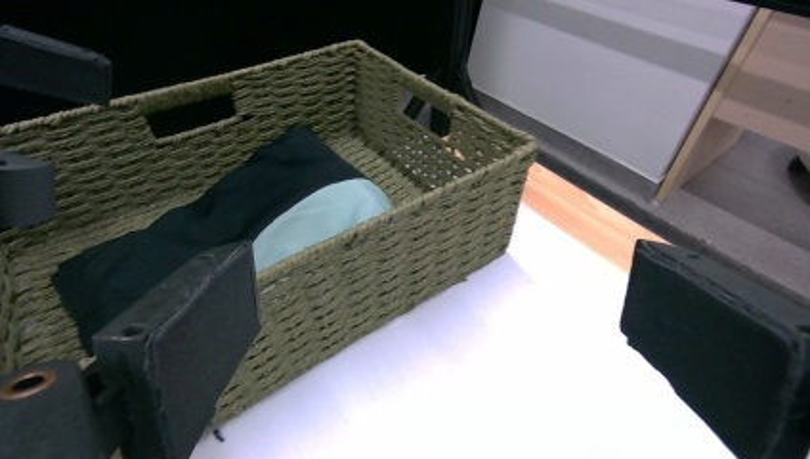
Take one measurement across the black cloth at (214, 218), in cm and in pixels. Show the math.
Actual size ~ 23.9 cm
Endpoints: (68, 311), (327, 148)
Size in the image = sqrt((327 - 68)**2 + (311 - 148)**2) = 306 px
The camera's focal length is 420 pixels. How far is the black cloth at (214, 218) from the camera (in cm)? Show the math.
Depth = focal length * actual size / size in the image = 420 * 23.9 / 306 = 32.8 cm
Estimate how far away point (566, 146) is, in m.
1.550
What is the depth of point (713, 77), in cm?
110.6
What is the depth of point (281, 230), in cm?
31.1
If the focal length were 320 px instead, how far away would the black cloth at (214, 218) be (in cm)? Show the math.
Depth = focal length * actual size / size in the image = 320 * 23.9 / 306 = 25.0 cm
